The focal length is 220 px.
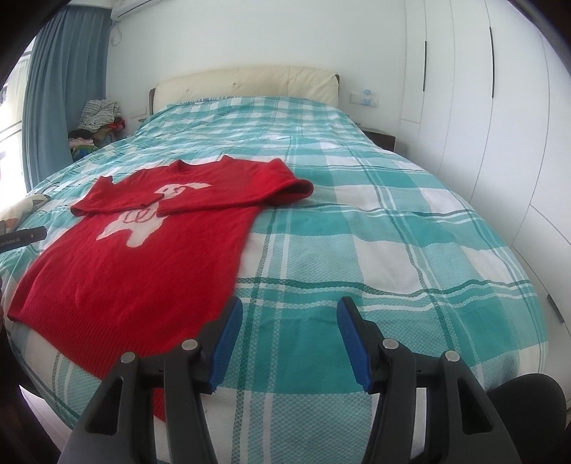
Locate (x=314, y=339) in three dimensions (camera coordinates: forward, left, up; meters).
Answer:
(0.156, -0.020, -0.072)

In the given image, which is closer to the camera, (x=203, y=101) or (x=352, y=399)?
(x=352, y=399)

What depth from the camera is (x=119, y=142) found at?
108.2 centimetres

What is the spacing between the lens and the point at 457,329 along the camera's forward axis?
5.76 inches

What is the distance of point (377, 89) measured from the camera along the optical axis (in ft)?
4.82

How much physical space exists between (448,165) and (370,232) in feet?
4.28

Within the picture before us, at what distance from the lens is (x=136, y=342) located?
133 millimetres

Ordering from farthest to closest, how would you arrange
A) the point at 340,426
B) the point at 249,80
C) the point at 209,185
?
the point at 249,80 → the point at 209,185 → the point at 340,426

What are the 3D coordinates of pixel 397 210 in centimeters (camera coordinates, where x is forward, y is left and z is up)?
(31.6, -17.3, 5.7)

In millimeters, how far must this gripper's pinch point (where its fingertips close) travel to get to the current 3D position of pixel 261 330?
48

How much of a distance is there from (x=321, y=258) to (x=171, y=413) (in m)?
0.20

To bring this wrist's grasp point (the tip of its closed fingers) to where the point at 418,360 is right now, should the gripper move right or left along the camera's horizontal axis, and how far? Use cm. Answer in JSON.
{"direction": "right", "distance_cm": 5.0}

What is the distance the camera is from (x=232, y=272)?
201 mm

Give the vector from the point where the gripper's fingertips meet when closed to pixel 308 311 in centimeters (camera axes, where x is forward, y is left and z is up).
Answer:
(4.5, -1.5, -1.7)

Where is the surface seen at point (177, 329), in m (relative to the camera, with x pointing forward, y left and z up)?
(0.149, 0.087, -0.066)

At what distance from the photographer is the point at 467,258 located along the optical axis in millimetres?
219

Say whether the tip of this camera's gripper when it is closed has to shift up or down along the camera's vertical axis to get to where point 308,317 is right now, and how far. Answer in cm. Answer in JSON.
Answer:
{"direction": "down", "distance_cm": 2.1}

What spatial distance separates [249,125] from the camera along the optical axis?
111.4 centimetres

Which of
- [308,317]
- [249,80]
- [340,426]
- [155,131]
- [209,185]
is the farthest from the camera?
[249,80]

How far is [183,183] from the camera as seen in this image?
389 millimetres

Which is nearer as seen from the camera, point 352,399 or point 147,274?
point 352,399

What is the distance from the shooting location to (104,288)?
0.17m

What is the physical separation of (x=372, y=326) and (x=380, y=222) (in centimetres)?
23.4

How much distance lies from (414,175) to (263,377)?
47.2 centimetres

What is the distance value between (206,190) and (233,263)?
0.19m

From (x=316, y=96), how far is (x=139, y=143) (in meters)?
1.29
